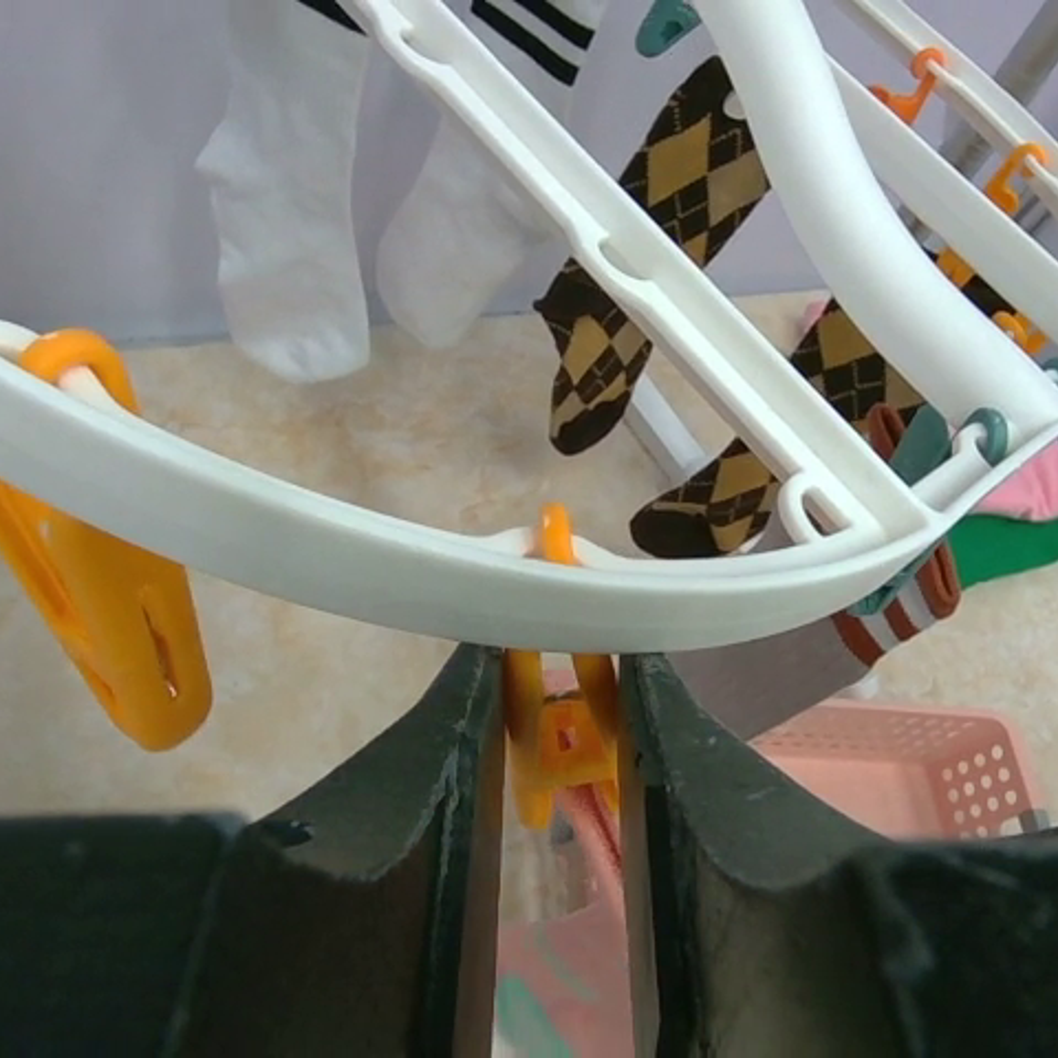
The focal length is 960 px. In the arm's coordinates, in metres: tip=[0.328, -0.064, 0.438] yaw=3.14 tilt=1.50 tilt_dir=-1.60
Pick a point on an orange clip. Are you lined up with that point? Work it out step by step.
Orange clip: pixel (109, 594)
Where the gripper would land, going straight down: (315, 1033)
Offset right in the image: about -0.065 m
Offset up in the image: about -0.006 m (as if seen from straight overhead; perspective puts the point's pixel above the landing spot)
Image right, in the arm's axes = (cos(yaw), sin(yaw)) = (cos(3.14), sin(3.14)) = (-1.000, 0.002)
Image up, in the arm's axes = (-sin(yaw), cos(yaw)) = (-0.002, -1.000)
Move = offset right * image right + offset up * image up = -0.065 * (-1.000, 0.002) + (-0.006) * (-0.002, -1.000) = (0.065, 0.006) m
Target = tip + move = (0.328, -0.064) + (0.065, 0.006) = (0.393, -0.058) m
Distance to move = sqrt(0.065^2 + 0.006^2) = 0.065 m
Lined up (within 0.02 m)? 0.065 >= 0.02, so no
